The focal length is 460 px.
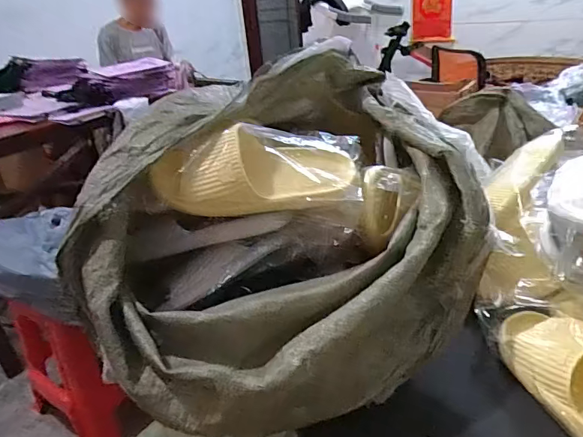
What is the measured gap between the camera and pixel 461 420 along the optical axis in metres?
0.50

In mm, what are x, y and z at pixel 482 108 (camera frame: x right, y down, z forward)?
(642, -371, 1531)

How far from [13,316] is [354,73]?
1.41 m

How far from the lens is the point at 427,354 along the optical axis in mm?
543

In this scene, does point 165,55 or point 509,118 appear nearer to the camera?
point 509,118

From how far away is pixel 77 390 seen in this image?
4.776 ft

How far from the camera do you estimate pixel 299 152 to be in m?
0.56

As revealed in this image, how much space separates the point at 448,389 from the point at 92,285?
16.02 inches

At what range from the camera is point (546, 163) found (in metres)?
0.73

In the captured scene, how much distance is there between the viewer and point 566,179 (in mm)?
668

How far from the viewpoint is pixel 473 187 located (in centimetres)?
57.3

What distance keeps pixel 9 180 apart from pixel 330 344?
226.7cm

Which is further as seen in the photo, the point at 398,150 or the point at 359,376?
the point at 398,150

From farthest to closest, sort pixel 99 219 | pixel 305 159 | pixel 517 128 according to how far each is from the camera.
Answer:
pixel 517 128, pixel 305 159, pixel 99 219

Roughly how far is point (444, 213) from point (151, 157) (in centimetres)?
34.4

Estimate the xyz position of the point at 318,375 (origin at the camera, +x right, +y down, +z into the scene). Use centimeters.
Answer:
(2.6, 15.0, 44.3)

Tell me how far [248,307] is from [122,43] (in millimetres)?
2206

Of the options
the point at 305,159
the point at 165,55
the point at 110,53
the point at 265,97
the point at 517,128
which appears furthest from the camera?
the point at 165,55

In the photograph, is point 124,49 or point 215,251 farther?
point 124,49

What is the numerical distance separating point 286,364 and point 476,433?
22.9 cm

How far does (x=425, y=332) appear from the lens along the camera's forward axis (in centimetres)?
54.6

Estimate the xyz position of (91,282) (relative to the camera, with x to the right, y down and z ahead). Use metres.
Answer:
(-0.207, 0.067, 0.481)

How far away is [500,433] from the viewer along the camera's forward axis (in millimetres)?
497
